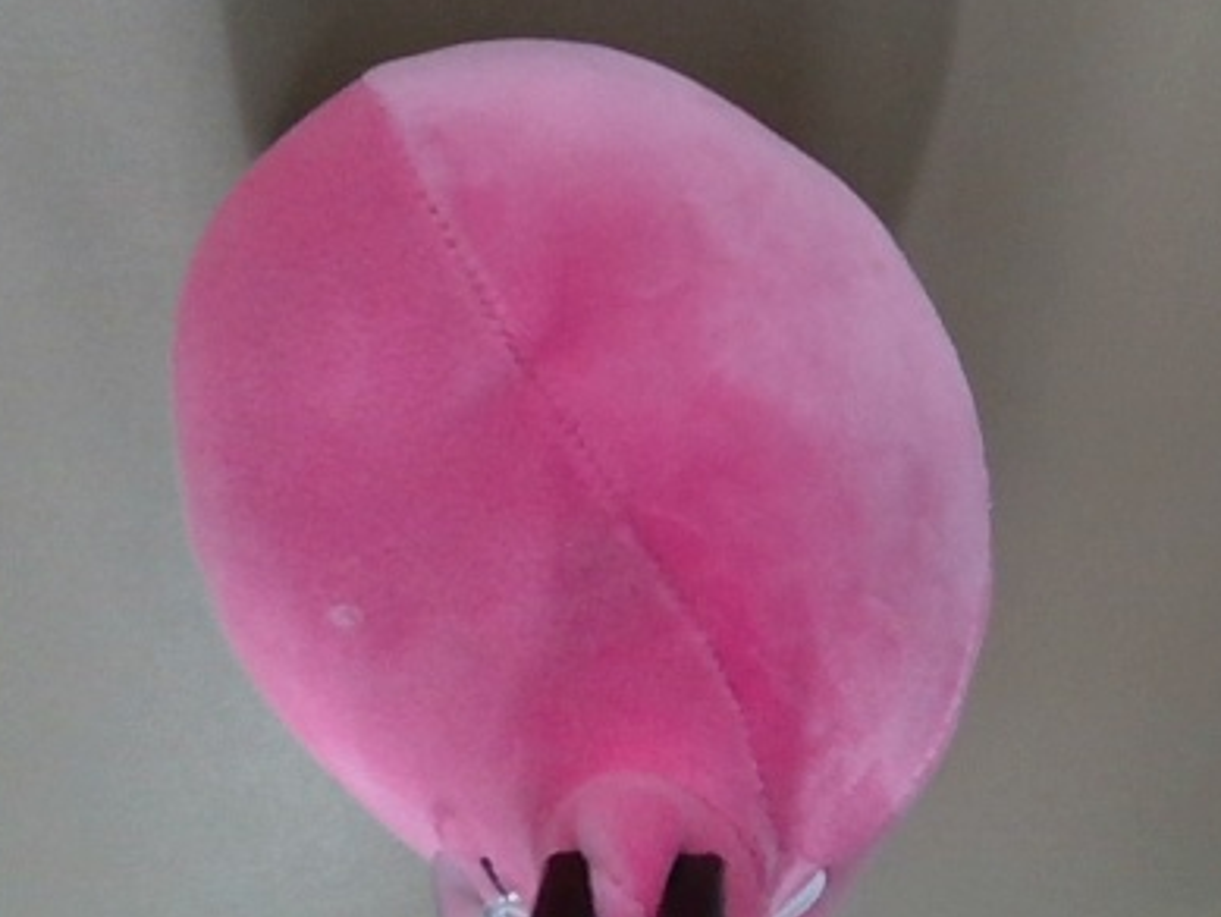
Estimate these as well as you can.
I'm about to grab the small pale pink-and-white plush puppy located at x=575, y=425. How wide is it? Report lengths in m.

0.136 m

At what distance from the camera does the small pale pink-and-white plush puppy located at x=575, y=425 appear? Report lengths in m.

0.165 m

